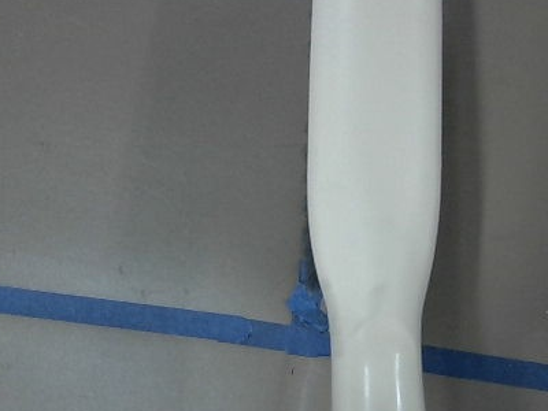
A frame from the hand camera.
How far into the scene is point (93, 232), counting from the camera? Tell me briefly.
9.6 in, roughly.
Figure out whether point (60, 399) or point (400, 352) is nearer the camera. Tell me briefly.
Point (400, 352), it seems.
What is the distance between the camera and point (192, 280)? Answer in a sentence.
That's 9.4 in.
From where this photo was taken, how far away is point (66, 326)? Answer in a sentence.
I'd say 9.5 in.
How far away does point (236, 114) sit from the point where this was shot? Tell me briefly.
Close to 9.6 in.
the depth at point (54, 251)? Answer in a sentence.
The camera is 9.6 in from point (54, 251).
